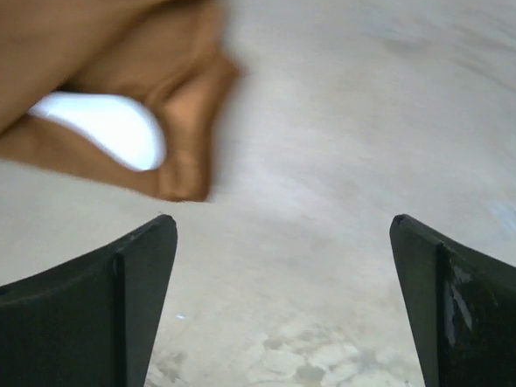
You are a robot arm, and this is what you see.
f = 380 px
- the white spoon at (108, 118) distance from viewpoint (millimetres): 231
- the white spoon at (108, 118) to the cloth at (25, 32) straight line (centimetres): 6.1
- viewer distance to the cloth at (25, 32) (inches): 8.1
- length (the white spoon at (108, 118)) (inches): 2.8
